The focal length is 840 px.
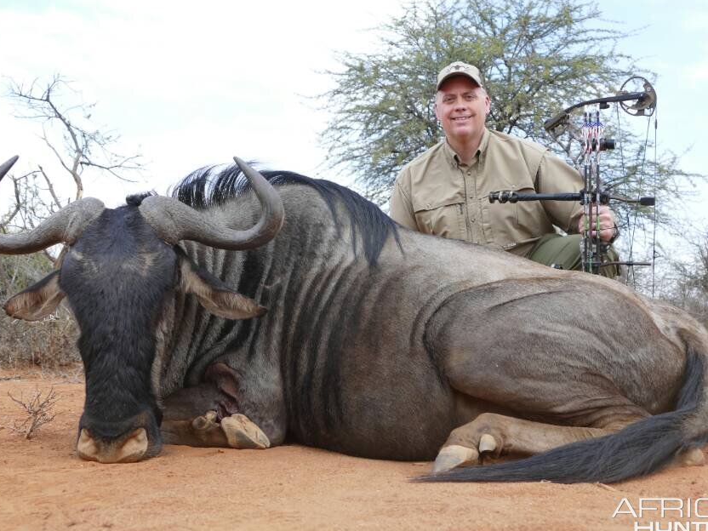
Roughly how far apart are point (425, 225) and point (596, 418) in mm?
3270

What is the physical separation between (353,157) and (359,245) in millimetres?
11507

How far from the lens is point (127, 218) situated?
173 inches

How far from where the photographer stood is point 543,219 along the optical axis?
22.8 ft

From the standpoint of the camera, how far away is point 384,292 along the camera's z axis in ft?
15.4

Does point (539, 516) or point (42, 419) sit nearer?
point (539, 516)

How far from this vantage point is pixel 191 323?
4723mm

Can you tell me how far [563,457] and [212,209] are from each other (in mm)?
2472

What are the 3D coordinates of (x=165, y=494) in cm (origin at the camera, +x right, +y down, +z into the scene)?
(-74, 90, 334)

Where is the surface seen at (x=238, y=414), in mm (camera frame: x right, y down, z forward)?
(-625, 809, 4584)

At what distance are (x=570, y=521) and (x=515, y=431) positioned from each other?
126cm

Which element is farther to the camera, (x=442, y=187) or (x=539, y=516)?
(x=442, y=187)

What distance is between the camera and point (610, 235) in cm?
609

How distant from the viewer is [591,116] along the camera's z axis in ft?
20.6

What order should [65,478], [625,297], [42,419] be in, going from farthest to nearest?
[42,419] → [625,297] → [65,478]

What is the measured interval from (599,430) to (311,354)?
5.19 ft

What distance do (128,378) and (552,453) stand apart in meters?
2.00

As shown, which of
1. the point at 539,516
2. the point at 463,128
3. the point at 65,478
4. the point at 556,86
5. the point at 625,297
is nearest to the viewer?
the point at 539,516

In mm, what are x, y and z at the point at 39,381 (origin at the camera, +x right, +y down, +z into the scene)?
(-3261, 1204, 8767)

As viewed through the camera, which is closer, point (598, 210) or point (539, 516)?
point (539, 516)

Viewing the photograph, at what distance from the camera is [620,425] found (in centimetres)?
418

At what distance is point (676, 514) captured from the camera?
306cm

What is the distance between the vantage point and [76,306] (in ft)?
13.5
